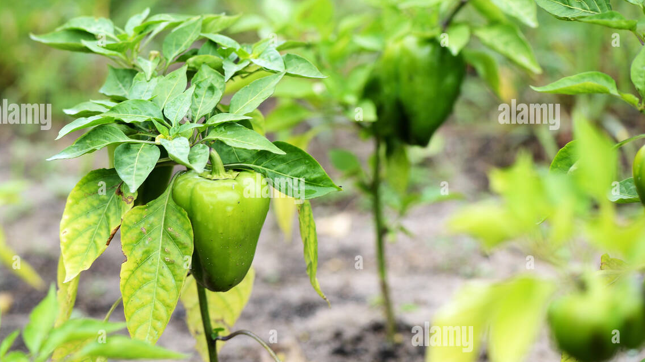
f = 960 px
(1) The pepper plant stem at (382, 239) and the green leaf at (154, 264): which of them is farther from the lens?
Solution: the pepper plant stem
